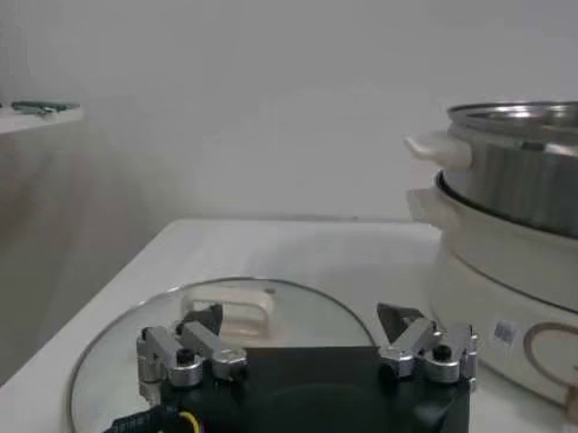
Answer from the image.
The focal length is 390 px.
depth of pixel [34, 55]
That's 662 millimeters.
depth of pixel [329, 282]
That's 507 millimeters.
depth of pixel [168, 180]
That's 719 millimeters.
